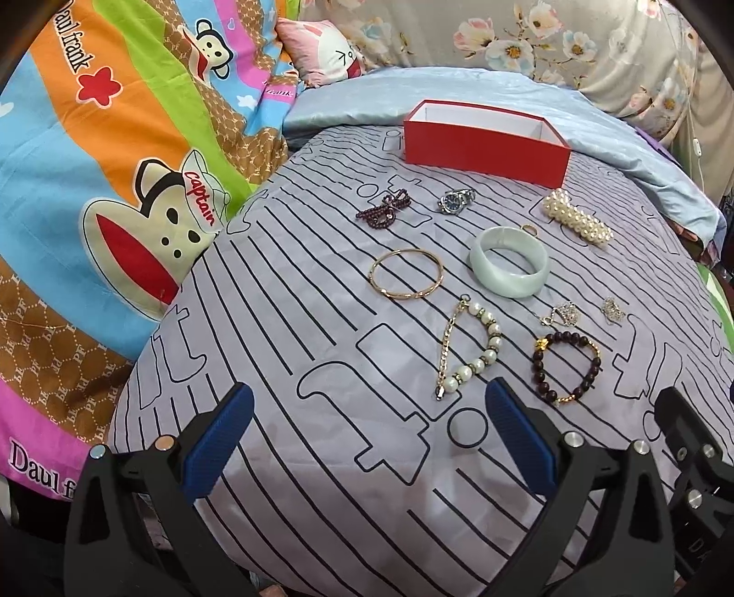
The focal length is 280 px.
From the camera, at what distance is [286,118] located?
1.750 ft

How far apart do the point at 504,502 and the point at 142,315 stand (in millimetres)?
351

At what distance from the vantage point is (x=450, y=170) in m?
0.35

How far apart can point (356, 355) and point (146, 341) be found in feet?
0.74

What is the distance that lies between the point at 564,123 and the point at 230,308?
781mm

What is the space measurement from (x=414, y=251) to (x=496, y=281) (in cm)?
7.9

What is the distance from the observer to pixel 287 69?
0.69 metres

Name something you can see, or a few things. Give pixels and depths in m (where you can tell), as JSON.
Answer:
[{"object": "small gold ring", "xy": [529, 230]}, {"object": "pearl-and-chain bracelet", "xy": [468, 352]}, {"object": "thin gold bangle", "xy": [406, 274]}, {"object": "red box", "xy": [486, 145], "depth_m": 0.302}, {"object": "dark bead bracelet", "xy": [567, 368]}, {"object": "dark red bead strand", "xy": [383, 210]}]

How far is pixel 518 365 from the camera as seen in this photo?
170 mm

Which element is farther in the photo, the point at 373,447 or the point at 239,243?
the point at 239,243

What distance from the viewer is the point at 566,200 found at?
0.25 metres

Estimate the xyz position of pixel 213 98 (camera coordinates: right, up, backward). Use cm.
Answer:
(-29.9, 39.1, -38.6)

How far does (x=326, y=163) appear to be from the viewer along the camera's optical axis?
38.8 cm

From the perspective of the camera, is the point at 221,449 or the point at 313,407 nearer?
the point at 221,449

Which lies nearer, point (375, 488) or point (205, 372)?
point (375, 488)

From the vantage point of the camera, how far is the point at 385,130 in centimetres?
47.9

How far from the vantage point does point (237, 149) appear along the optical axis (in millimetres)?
480

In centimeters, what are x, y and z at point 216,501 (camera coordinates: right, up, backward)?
(-9.1, -12.3, -12.1)
